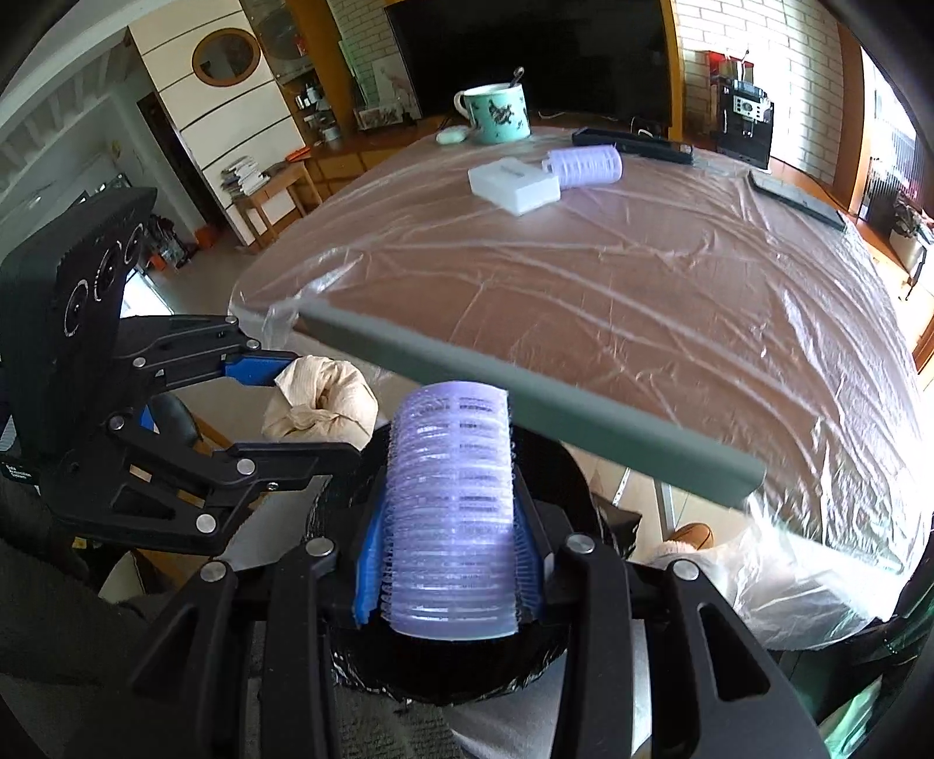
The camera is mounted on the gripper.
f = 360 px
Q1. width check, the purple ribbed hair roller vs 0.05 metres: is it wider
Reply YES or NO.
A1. NO.

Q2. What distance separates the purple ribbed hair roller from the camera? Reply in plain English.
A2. The purple ribbed hair roller lies at roughly 0.084 metres from the camera.

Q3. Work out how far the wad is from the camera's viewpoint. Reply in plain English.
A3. From where the picture was taken, the wad is about 0.154 metres away.

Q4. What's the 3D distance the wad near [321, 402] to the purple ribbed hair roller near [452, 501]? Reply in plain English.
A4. Going straight from the wad to the purple ribbed hair roller covers 0.094 metres.

